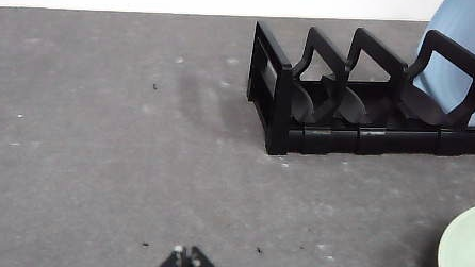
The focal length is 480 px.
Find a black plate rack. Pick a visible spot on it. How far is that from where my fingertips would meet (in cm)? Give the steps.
Where the fingertips would meet: pixel (186, 263), depth ~ 13.3 cm
Black plate rack: pixel (329, 114), depth ~ 40.1 cm
Forward = object depth - fingertip depth = 40.1 - 13.3 = 26.8 cm
Right of the fingertips ~ 11.8 cm
Down from the fingertips ~ -6.9 cm
Total distance = sqrt(forward**2 + right**2 + down**2) = sqrt(26.8**2 + 11.8**2 + (-6.9)**2) = 30.1 cm
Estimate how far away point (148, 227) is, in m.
0.317
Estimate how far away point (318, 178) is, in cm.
37.7
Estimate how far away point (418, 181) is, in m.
0.382
